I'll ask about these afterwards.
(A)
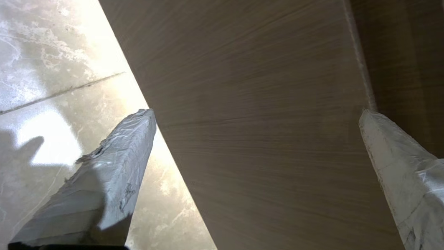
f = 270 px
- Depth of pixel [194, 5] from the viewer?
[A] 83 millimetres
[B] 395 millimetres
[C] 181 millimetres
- [C] 181 millimetres
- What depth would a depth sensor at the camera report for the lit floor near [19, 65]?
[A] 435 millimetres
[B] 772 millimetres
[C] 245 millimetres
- [A] 435 millimetres
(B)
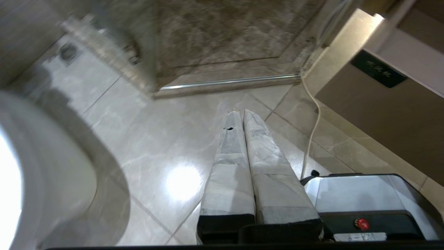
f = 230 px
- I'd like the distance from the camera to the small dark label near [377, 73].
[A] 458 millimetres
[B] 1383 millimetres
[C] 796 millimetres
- [A] 458 millimetres
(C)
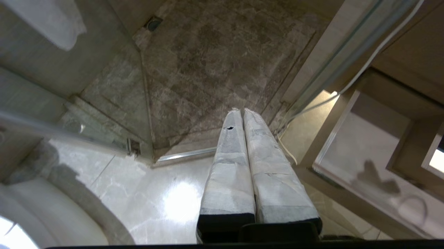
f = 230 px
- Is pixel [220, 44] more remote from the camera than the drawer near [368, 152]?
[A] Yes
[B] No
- [A] Yes
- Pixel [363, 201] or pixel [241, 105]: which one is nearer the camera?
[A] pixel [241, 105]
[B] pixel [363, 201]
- [B] pixel [363, 201]
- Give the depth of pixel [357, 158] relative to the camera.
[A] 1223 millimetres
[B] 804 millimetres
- [B] 804 millimetres
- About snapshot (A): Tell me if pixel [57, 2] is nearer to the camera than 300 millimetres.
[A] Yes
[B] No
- [B] No
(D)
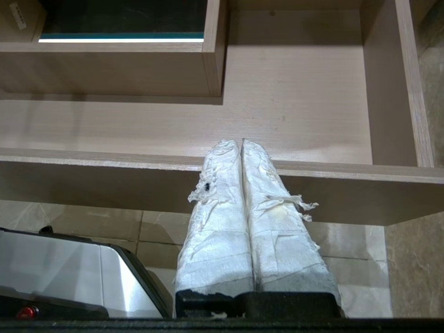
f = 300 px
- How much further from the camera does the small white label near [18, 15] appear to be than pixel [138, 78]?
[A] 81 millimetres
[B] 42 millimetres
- [A] 81 millimetres
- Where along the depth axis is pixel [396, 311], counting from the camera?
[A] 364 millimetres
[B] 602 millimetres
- [B] 602 millimetres
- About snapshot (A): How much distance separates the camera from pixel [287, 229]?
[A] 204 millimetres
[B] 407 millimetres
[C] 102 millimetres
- [A] 204 millimetres
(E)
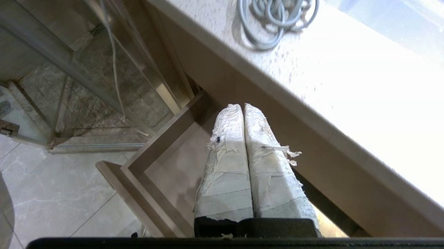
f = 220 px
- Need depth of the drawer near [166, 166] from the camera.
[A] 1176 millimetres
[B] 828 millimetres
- [B] 828 millimetres
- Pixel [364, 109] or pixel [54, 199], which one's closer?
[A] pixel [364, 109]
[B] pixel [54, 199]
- [A] pixel [364, 109]
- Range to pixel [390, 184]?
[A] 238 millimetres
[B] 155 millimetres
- [A] 238 millimetres
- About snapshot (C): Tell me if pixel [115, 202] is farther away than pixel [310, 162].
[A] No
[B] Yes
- [B] Yes
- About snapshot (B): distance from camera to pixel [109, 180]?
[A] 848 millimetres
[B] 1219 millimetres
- [A] 848 millimetres
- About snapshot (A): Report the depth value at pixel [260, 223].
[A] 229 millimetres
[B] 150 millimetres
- [A] 229 millimetres
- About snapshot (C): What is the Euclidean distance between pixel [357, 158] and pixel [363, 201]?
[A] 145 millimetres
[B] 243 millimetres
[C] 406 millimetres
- [B] 243 millimetres
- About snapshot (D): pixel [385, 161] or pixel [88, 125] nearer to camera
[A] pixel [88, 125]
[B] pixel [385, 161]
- [B] pixel [385, 161]
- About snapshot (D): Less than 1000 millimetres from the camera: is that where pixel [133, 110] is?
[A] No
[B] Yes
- [B] Yes
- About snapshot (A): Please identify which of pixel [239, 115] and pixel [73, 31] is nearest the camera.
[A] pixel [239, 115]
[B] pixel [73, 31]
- [A] pixel [239, 115]
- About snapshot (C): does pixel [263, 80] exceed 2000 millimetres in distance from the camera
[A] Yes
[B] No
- [B] No
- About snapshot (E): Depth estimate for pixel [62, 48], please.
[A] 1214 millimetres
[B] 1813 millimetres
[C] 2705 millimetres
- [A] 1214 millimetres
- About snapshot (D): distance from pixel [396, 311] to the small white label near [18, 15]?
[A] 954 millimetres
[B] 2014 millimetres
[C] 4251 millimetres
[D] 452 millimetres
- [A] 954 millimetres
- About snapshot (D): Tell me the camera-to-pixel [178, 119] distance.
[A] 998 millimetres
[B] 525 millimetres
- [B] 525 millimetres
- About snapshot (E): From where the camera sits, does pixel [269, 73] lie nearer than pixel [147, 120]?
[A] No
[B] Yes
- [B] Yes
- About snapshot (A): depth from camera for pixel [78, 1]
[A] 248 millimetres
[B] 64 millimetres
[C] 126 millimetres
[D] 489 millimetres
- [D] 489 millimetres
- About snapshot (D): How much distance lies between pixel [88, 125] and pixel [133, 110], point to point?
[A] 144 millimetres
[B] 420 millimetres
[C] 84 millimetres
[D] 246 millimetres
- [C] 84 millimetres
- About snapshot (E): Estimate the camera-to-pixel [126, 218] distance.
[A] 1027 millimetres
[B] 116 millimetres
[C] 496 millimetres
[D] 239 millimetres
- [A] 1027 millimetres
